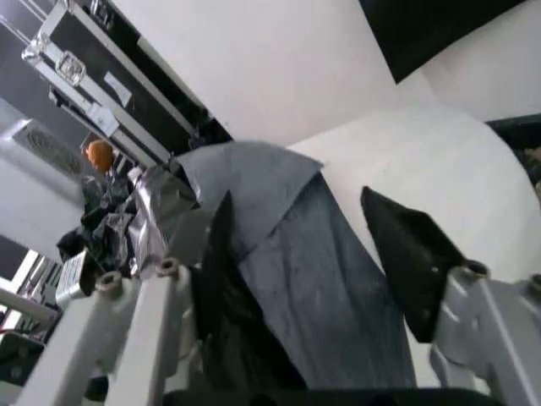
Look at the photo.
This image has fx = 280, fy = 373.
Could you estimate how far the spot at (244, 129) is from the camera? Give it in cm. 87.9
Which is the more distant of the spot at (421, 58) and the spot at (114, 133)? spot at (114, 133)
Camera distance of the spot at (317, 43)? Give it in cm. 51.5
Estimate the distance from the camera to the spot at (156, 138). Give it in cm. 126.8
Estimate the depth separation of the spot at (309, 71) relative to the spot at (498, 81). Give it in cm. 16.8
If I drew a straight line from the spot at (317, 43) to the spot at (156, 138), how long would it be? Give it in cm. 96.4
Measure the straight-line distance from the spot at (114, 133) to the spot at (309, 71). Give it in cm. 99.8
